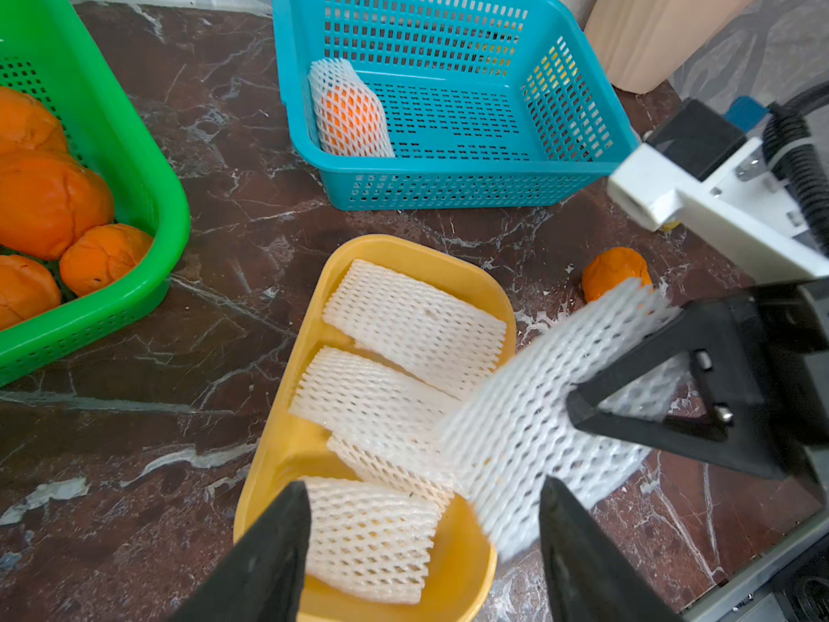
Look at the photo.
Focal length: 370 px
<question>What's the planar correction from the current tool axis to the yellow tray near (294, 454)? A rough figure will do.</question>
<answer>Left by 0.10 meters / down by 0.14 meters.</answer>
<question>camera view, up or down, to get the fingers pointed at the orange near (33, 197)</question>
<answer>Up.</answer>
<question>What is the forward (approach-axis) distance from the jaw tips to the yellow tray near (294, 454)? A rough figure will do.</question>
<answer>0.14 meters.</answer>
